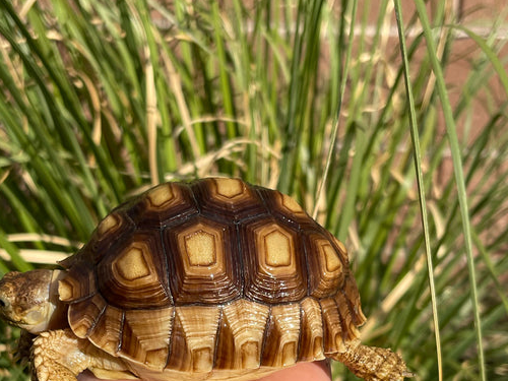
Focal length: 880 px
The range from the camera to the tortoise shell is 0.303 m.
